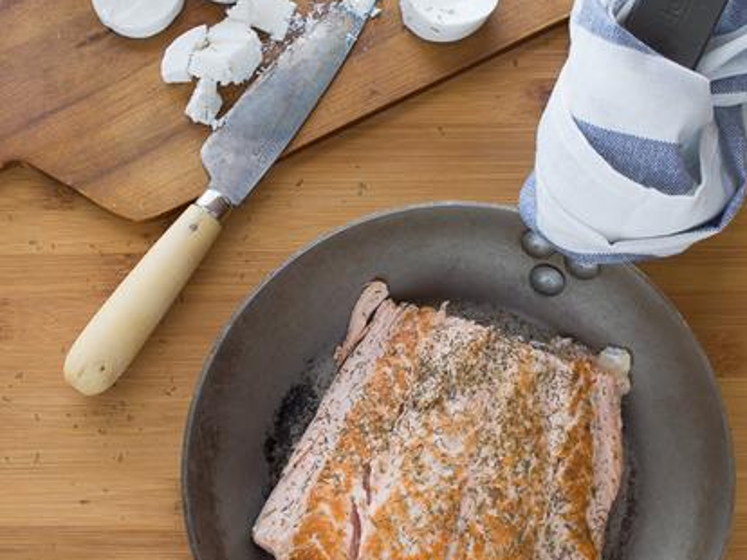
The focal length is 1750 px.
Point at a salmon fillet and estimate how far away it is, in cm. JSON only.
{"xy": [455, 468], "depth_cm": 73.3}
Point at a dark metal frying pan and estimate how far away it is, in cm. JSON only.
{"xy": [515, 291], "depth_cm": 78.6}
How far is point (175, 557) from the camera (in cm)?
76.2
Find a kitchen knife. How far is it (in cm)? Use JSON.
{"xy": [226, 192], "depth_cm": 76.8}
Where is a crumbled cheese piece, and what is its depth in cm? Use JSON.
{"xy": [264, 11], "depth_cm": 78.1}
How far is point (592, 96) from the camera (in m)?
0.710
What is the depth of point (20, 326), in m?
0.773
